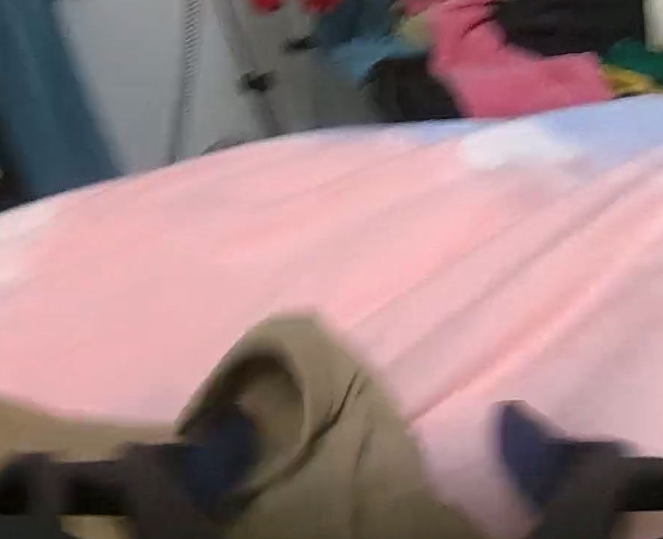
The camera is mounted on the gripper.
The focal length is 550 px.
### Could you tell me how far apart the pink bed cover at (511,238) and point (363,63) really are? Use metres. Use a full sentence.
The direct distance between the pink bed cover at (511,238) and point (363,63) works out to 0.91 meters.

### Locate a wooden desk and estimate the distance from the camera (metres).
I can't tell, because I don't see any wooden desk.

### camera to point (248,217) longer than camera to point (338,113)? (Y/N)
N

